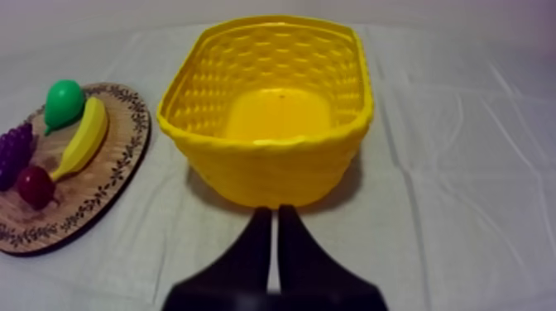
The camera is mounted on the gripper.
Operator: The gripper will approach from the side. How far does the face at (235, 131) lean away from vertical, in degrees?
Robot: 88 degrees
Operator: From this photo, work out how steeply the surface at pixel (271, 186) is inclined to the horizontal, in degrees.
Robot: 84 degrees
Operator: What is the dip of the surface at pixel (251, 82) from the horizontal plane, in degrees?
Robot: 77 degrees
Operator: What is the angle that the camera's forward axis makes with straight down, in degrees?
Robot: 42 degrees
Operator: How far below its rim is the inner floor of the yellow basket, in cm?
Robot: 10.6 centimetres
